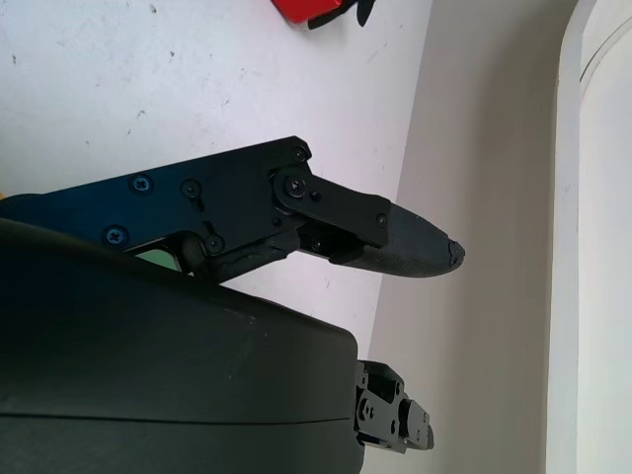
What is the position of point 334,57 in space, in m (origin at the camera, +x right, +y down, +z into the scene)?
(0.012, -0.216, 0.464)

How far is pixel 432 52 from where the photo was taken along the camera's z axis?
0.822m

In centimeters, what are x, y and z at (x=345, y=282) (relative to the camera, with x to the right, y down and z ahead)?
(2.9, 6.3, 55.2)

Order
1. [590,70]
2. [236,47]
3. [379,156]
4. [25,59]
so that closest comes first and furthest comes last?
[25,59] → [236,47] → [379,156] → [590,70]

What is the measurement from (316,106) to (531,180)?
47.8 cm

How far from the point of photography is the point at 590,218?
0.673 meters

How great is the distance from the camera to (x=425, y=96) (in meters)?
0.793

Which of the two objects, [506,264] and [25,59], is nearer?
[25,59]

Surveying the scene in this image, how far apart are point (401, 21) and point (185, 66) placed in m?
0.553

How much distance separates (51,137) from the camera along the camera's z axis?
0.191 meters

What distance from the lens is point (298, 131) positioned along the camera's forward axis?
404 millimetres

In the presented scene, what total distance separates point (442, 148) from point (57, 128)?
68.2cm

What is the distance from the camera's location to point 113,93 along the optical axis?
21.8 cm

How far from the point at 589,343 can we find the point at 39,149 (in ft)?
2.433

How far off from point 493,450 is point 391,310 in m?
0.262

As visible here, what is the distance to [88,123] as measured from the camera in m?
0.207

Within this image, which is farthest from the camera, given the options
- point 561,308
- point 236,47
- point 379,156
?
point 379,156

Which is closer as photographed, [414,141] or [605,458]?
[605,458]

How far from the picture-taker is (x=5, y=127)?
0.569 ft

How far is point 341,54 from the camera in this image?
0.480m

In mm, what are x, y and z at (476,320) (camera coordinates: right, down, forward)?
(258, 140, 657)

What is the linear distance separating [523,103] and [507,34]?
6.71 inches

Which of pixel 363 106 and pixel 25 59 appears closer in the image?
pixel 25 59
